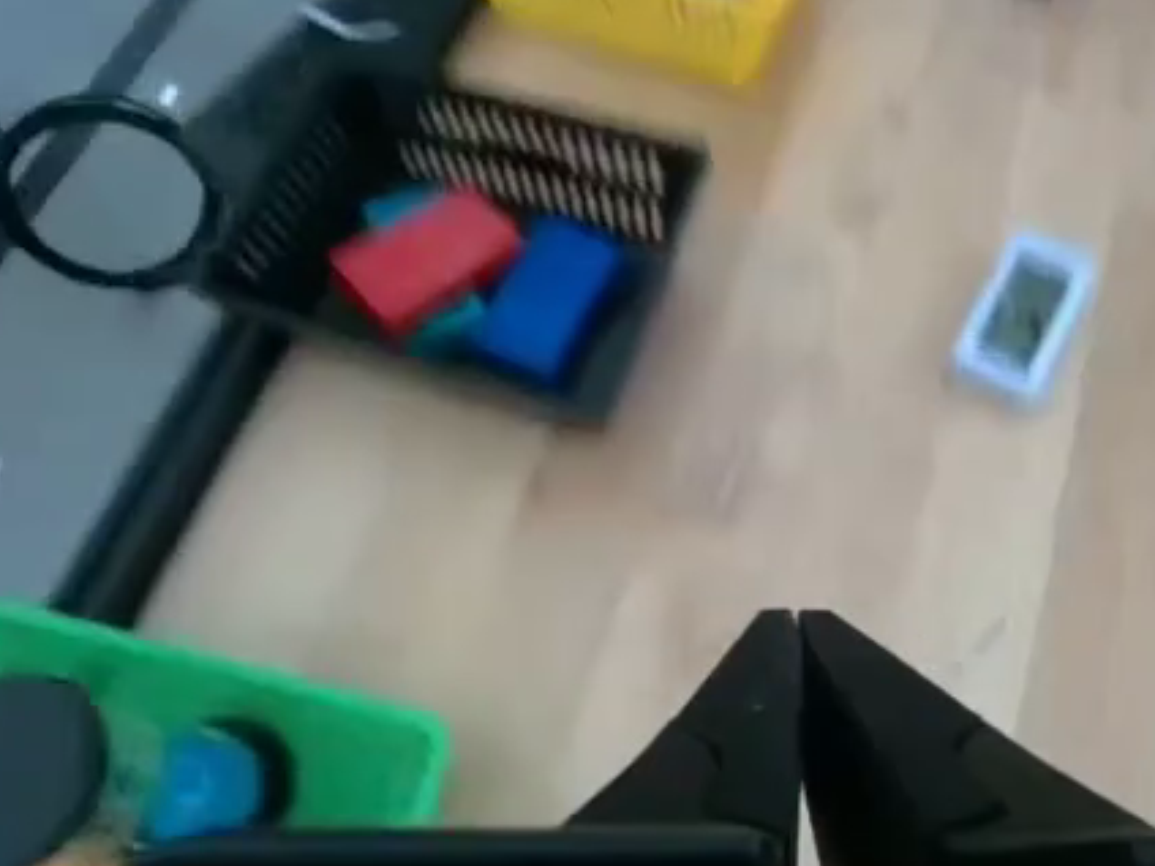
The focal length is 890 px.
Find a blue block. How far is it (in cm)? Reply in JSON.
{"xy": [543, 295], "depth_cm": 32.7}
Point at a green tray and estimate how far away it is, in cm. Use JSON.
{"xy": [102, 777], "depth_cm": 19.8}
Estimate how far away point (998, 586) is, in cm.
30.2
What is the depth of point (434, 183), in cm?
36.3
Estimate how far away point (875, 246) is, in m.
0.352
